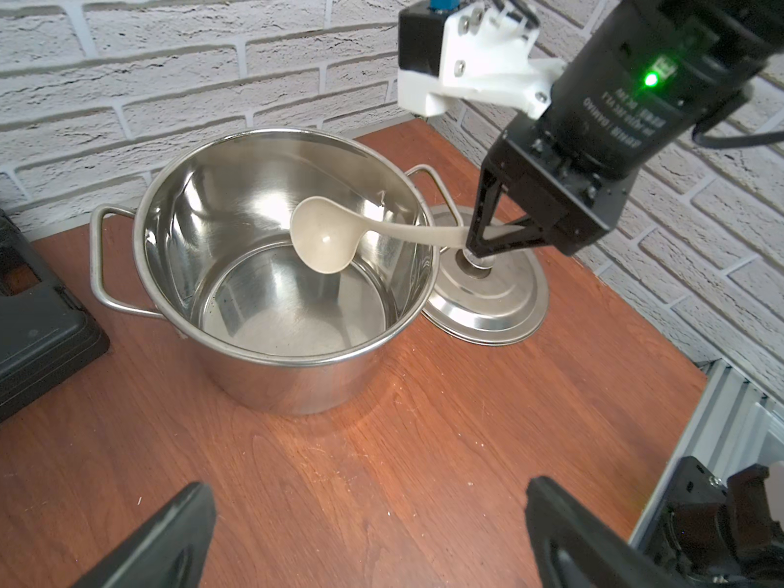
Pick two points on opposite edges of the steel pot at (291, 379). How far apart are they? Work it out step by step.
Actual span ≈ 25.4 cm
Opposite edges: (167, 165), (390, 342)
Span in pixels = √((390 - 167)² + (342 - 165)²) = 285 px
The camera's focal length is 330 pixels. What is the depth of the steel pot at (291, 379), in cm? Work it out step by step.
Distance = focal length · actual span / span in pixels = 330 · 25.4 / 285 = 29.4 cm
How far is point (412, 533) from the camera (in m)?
0.34
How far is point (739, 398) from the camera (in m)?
0.52
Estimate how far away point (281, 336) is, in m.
0.41
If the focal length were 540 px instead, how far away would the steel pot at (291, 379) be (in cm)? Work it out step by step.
Distance = focal length · actual span / span in pixels = 540 · 25.4 / 285 = 48.1 cm
